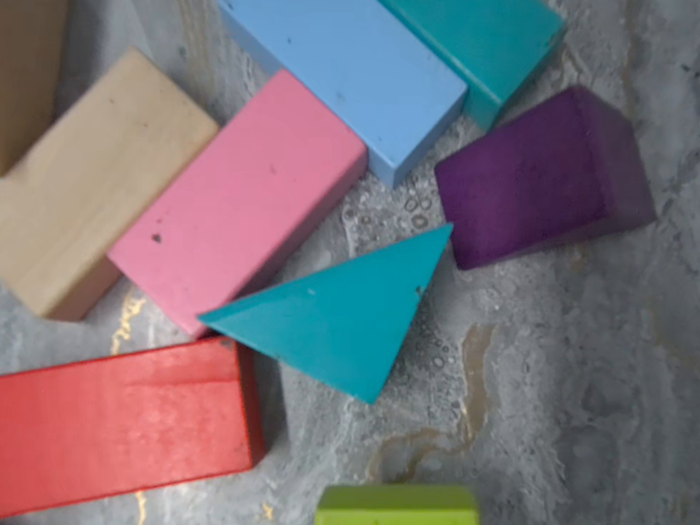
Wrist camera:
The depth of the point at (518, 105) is 13.6 centimetres.
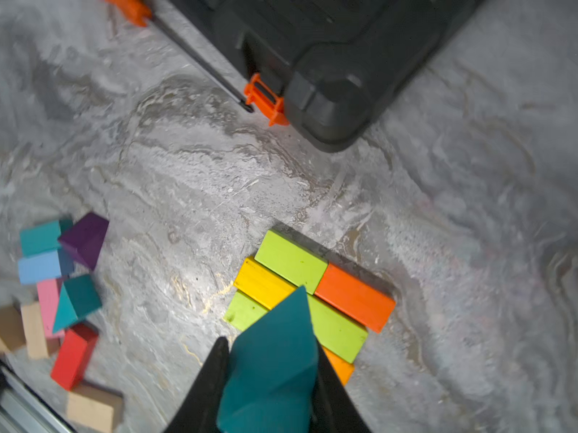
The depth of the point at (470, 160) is 21.9 centimetres.
